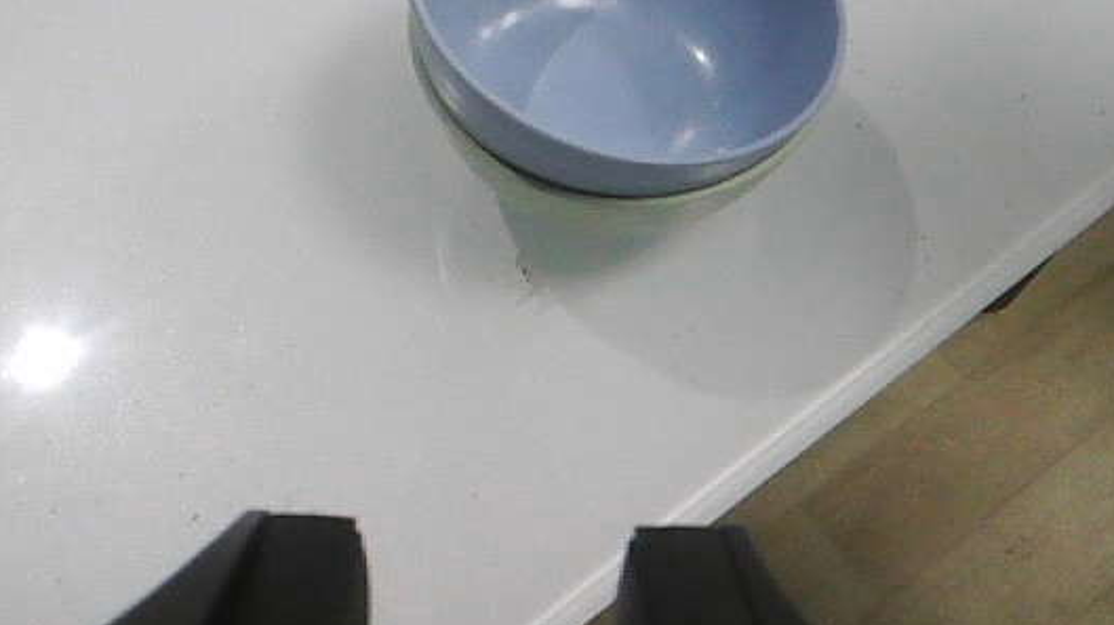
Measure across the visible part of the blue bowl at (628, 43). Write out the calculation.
True span ≈ 12.1 cm
Opposite edges: (415, 45), (841, 45)
Span in pixels = 841 − 415 = 426 px
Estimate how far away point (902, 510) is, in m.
1.088
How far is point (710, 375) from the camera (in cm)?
33.1
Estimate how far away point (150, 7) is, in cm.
38.9
